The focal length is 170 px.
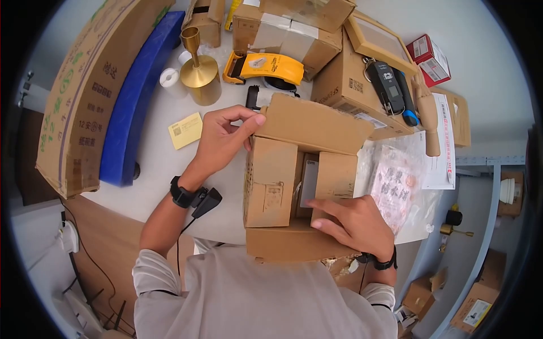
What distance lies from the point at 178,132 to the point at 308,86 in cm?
32.0

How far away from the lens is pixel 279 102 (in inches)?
8.95

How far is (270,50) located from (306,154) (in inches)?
9.41

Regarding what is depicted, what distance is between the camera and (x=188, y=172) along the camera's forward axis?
0.257m

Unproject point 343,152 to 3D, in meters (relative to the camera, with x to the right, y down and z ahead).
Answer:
(0.129, -0.029, 0.304)

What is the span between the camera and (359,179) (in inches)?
16.49

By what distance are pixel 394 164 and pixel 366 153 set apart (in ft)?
0.278

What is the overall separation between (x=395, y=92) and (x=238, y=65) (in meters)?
0.324

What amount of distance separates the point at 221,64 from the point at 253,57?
3.29 inches

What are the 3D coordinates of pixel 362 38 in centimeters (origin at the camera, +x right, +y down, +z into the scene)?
(15.6, -22.9, 21.0)

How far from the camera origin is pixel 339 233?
0.236 m

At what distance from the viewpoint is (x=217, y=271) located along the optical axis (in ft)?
0.854

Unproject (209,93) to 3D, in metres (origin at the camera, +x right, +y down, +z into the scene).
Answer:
(-0.129, -0.152, 0.313)

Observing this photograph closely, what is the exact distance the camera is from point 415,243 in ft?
2.014

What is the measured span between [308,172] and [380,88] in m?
0.228

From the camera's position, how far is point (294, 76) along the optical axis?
0.303m

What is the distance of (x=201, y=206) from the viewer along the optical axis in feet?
0.966

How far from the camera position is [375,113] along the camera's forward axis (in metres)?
0.261
